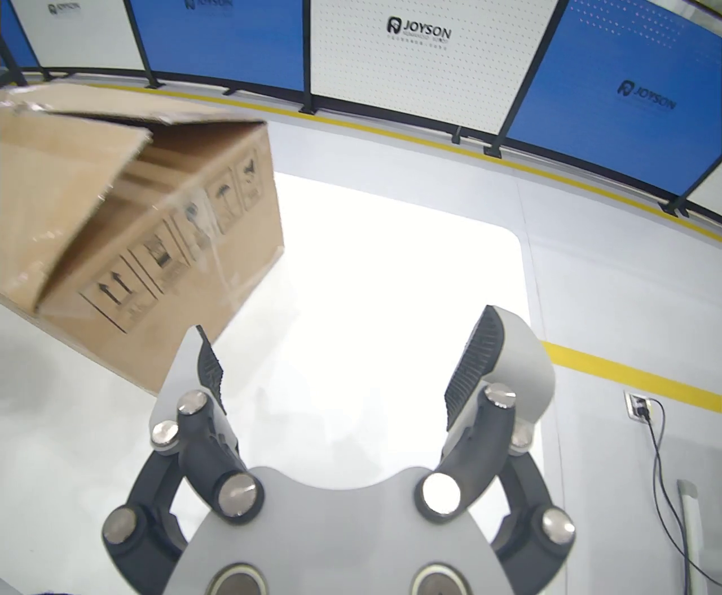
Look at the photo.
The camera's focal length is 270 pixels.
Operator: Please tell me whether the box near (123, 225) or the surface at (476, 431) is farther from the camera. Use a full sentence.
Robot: Between the surface at (476, 431) and the box near (123, 225), the one that lies farther from the camera is the box near (123, 225).
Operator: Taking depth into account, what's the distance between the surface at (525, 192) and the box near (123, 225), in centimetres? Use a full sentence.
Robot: The segment joining the surface at (525, 192) and the box near (123, 225) has a length of 213.5 centimetres.
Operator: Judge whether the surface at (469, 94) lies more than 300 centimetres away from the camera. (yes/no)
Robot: No.
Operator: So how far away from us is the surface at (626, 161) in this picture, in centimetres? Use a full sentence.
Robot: The camera is separated from the surface at (626, 161) by 178.5 centimetres.
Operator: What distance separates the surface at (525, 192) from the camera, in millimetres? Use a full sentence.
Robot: The distance between the lens and the surface at (525, 192) is 1725 millimetres.
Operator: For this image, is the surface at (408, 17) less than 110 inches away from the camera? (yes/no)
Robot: Yes.
